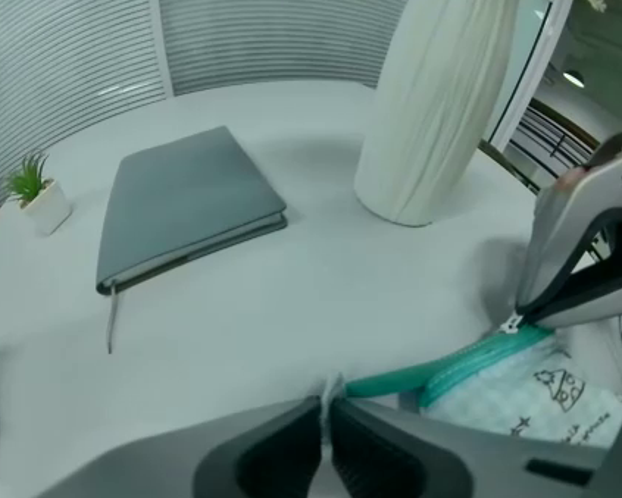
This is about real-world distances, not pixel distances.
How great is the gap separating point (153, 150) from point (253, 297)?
25.6 cm

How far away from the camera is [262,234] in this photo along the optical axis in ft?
0.559

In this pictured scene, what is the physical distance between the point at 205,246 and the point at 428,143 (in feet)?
0.560

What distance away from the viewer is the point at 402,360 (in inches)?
4.40

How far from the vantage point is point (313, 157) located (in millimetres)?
259

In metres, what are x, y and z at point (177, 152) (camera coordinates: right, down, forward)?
(-0.157, -0.119, 0.242)

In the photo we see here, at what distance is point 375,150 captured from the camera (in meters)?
0.169

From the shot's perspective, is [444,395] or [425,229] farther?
[425,229]

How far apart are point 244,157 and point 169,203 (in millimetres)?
90

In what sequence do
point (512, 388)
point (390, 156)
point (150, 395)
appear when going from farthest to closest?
point (390, 156) > point (150, 395) > point (512, 388)

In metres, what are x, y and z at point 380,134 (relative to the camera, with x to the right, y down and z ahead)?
(0.051, -0.089, 0.160)

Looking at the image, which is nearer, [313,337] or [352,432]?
[352,432]

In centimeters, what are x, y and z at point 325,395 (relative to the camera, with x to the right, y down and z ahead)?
(0.7, 7.8, 10.2)

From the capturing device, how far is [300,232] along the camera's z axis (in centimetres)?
17.5

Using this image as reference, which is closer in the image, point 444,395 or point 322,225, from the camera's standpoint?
point 444,395

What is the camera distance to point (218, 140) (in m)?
0.259

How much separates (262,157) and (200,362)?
0.730 ft

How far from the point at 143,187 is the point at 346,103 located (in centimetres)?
43.0

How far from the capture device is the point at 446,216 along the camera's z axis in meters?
0.207

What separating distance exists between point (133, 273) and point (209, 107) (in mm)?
408

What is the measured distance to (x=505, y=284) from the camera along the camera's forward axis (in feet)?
0.509

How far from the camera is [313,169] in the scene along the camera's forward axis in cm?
24.0

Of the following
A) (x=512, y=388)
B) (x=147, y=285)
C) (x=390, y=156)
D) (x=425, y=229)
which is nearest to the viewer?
(x=512, y=388)
